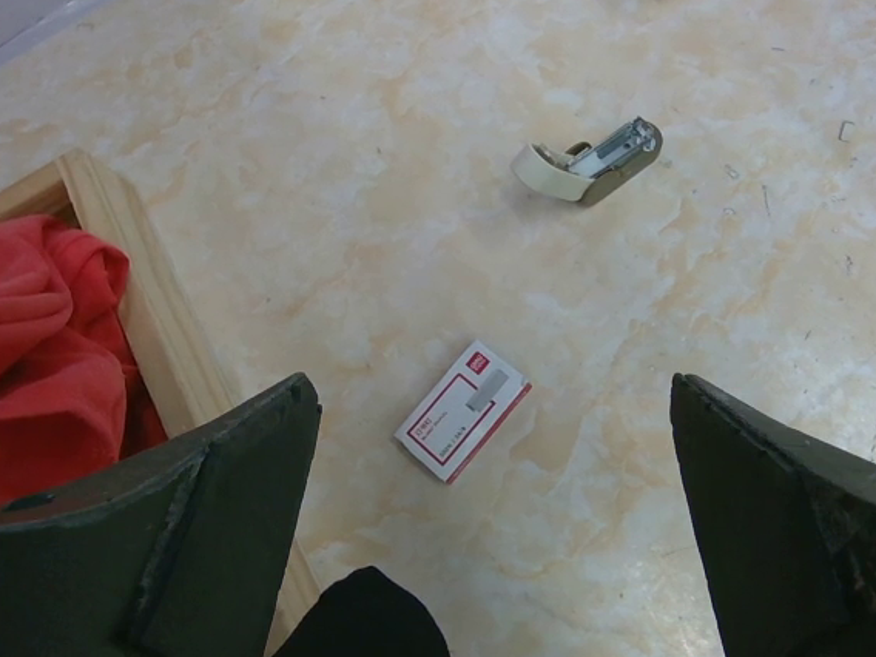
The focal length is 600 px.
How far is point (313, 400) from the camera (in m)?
0.150
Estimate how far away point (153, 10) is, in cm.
44.6
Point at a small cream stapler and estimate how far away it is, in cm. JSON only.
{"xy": [583, 175], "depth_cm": 33.5}
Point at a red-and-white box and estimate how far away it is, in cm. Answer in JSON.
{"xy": [480, 389], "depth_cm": 32.0}
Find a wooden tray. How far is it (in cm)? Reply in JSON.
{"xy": [76, 190], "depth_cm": 34.2}
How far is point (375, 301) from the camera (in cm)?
35.5
